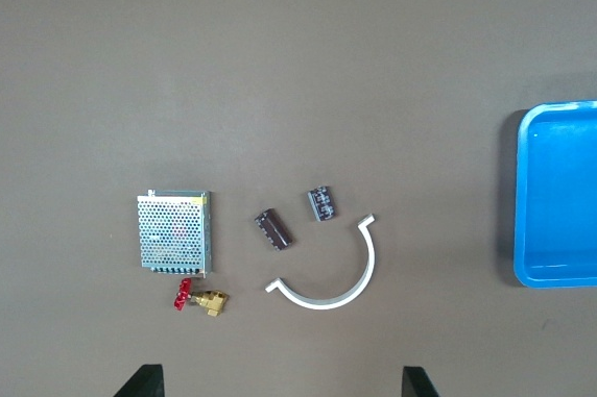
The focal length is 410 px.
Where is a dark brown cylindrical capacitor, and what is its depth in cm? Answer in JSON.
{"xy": [275, 230], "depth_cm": 61.0}
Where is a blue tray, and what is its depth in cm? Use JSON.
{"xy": [521, 200], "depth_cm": 57.1}
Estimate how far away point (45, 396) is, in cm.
70.9
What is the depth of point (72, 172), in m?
0.631
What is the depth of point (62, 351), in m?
0.691
